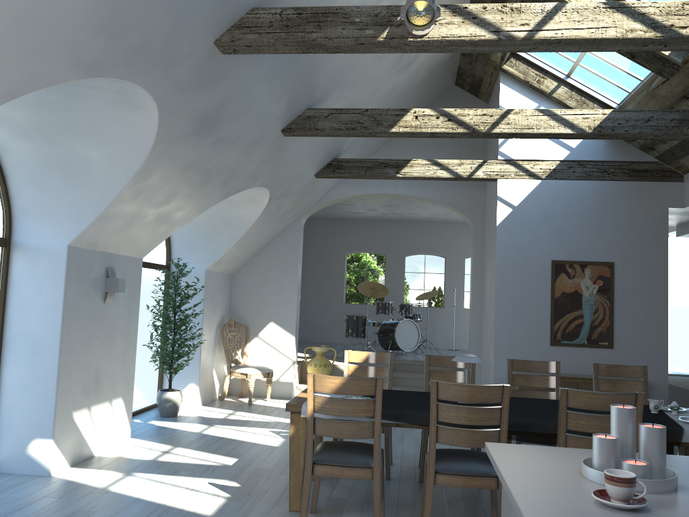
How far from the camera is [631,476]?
1777 mm

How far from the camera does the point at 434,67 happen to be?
7.59 m

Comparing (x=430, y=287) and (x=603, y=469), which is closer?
(x=603, y=469)

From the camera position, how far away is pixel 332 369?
9.55 metres

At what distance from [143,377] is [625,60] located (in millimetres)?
6634

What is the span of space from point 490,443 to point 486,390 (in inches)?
39.4

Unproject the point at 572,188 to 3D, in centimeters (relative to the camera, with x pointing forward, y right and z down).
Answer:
(739, 283, -86)

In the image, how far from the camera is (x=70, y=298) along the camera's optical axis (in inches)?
190

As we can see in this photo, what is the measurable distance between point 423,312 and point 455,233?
6.50ft

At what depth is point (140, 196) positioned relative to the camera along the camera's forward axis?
4955 mm

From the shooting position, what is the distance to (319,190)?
8.58 metres

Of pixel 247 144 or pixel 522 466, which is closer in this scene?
pixel 522 466

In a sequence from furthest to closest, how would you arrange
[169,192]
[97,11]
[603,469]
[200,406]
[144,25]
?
[200,406], [169,192], [144,25], [97,11], [603,469]

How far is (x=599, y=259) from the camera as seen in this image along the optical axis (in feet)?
23.9

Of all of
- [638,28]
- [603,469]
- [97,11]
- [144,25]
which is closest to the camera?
[603,469]

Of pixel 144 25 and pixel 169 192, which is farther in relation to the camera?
pixel 169 192

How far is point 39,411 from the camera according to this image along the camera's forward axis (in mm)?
4703

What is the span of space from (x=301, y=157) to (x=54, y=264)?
3.06 m

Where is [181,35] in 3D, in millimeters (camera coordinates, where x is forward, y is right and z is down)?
(3607, -986, -1348)

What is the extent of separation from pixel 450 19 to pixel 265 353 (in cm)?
628

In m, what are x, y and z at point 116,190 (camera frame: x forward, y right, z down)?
(4.67, -1.78, -0.53)

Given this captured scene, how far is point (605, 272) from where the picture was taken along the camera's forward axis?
23.8ft

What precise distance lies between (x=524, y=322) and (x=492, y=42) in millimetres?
4402
